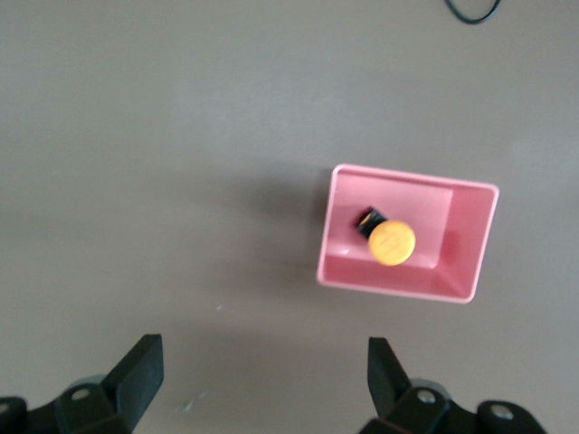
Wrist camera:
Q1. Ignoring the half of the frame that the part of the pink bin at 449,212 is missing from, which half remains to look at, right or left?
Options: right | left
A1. right

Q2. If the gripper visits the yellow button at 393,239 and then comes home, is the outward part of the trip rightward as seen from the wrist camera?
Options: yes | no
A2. yes

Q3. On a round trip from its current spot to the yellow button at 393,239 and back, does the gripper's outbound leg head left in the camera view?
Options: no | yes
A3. no

